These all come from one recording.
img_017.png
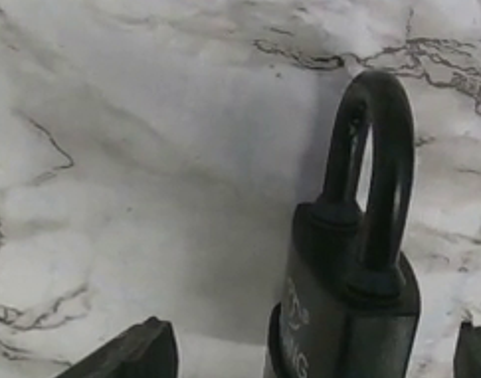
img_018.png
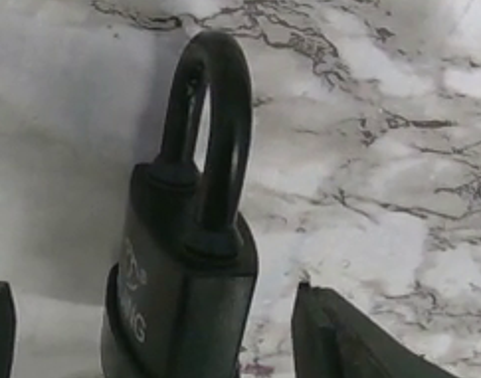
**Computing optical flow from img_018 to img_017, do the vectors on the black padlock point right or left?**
right

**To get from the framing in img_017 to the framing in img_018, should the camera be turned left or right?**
right

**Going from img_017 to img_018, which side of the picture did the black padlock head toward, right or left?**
left

